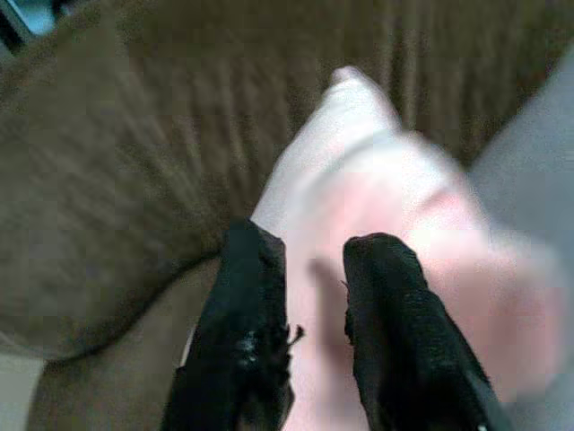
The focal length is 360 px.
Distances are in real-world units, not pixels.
Could you work out the distance between point column 228, row 116 and point column 555, row 45? Reply in plain English. Straight line: 31.5 centimetres.
Range to point column 184, row 189? Reply in plain English. 46.0 centimetres from the camera.
Point column 95, row 224 or point column 485, row 36: which one is nearer the camera? Reply in plain English. It's point column 485, row 36.
How far into the scene is point column 228, row 116, counting from the camera? Reply in plain English. The depth is 41.4 centimetres.
